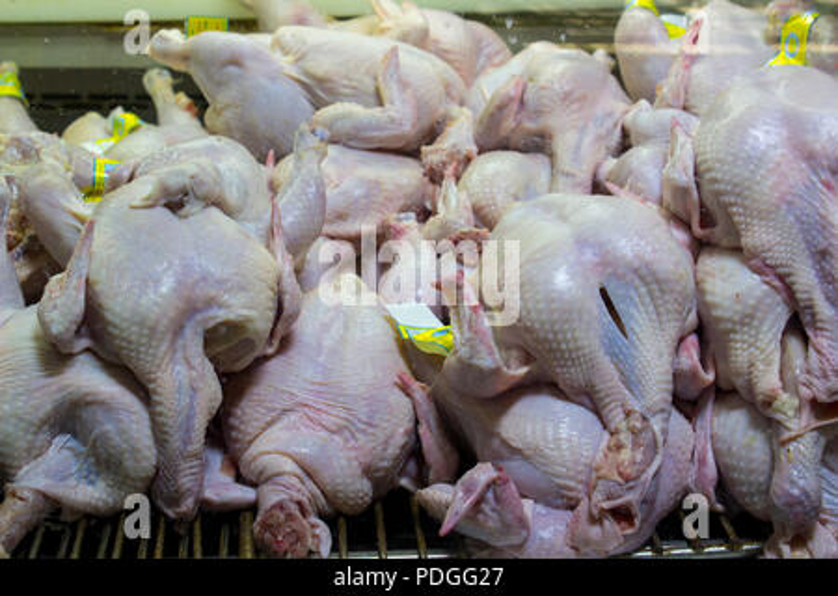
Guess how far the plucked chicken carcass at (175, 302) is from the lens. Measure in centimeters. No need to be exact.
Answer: 99
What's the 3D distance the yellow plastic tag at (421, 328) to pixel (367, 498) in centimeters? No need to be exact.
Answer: 16
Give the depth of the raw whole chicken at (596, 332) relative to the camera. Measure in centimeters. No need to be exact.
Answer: 101
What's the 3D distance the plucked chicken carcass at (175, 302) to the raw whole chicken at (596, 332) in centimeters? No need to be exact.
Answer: 35
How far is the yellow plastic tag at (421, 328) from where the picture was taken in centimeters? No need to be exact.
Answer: 109
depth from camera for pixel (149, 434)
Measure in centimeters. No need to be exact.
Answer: 100
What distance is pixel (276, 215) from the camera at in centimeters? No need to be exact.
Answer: 110
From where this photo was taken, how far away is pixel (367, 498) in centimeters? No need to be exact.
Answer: 108
